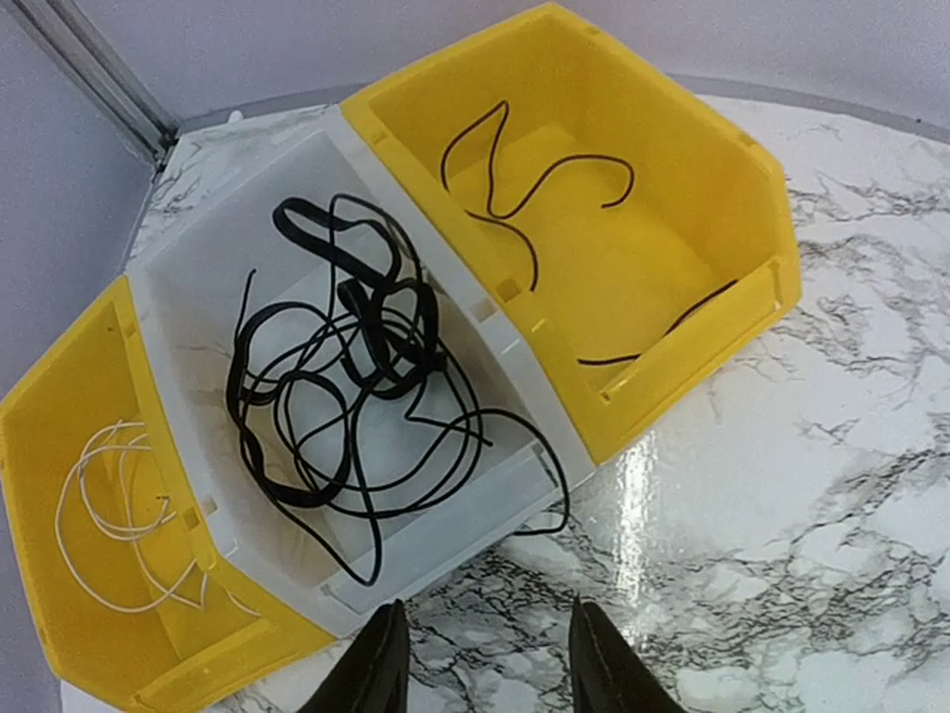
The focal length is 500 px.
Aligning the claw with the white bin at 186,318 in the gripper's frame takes 0.139 m left and 0.023 m up.
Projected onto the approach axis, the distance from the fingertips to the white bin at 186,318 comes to 0.131 m.
